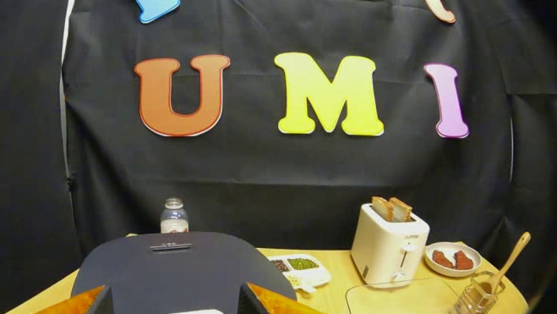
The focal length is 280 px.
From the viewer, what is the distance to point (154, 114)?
2.379 feet

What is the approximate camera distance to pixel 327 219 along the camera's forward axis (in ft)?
2.52

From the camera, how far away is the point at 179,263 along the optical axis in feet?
0.88

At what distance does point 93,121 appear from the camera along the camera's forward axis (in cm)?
69.5

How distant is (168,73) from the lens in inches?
28.76

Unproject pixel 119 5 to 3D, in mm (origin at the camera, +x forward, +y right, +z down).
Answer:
(705, -500, -646)

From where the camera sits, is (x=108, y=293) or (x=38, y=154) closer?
(x=108, y=293)

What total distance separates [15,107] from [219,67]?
0.65m

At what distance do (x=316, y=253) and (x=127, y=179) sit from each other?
23.81 inches

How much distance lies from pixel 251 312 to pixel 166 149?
70.0 centimetres

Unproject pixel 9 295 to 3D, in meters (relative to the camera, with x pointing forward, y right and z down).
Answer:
(0.400, -0.773, 0.502)

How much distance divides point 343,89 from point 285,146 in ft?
0.89

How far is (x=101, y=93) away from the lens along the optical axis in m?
0.70

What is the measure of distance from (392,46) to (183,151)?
0.80 metres

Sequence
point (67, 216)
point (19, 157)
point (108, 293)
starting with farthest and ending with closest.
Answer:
point (67, 216) > point (19, 157) > point (108, 293)

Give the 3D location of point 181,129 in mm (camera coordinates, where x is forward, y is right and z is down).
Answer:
(736, -276, -91)

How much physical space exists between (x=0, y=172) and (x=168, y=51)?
26.44 inches

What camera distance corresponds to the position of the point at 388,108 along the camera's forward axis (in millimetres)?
784

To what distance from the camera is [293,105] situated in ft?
2.52

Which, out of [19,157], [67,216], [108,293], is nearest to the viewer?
[108,293]

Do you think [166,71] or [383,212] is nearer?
[383,212]

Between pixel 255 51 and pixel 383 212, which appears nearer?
pixel 383 212

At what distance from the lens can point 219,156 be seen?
2.459 ft
